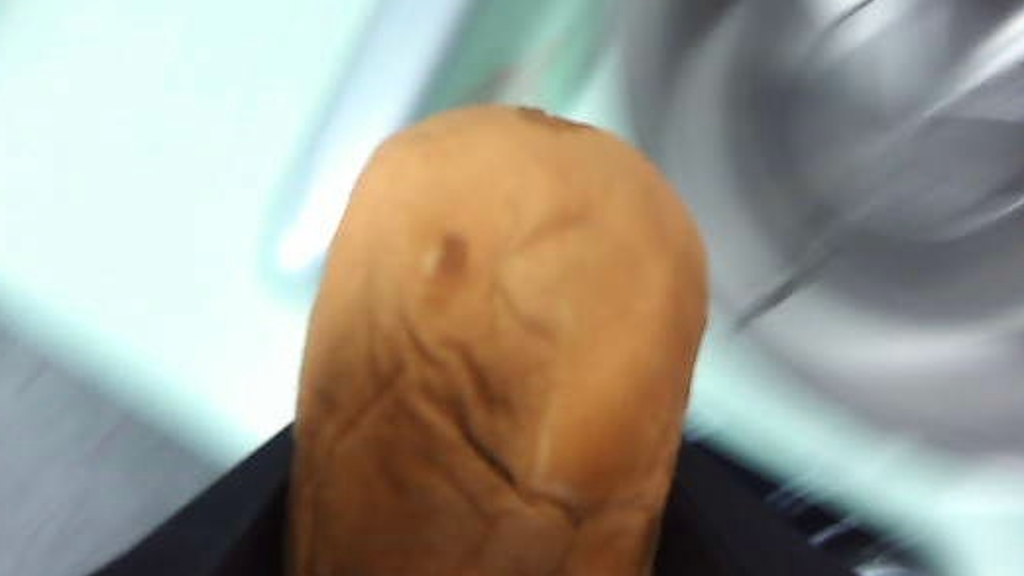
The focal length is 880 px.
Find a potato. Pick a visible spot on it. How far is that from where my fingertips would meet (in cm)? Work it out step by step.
Where the fingertips would meet: pixel (469, 446), depth ≈ 12.3 cm
Potato: pixel (506, 333), depth ≈ 9.2 cm
Forward = object depth − fingertip depth = 9.2 − 12.3 = -3.1 cm
Right of the fingertips ≈ 0.4 cm
Down from the fingertips ≈ -1.9 cm
Total distance = √(forward² + right² + down²) = √((-3.1)² + 0.4² + (-1.9)²) = 3.7 cm
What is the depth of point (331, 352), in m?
0.10
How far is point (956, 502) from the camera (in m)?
0.23
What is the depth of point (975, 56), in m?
0.21
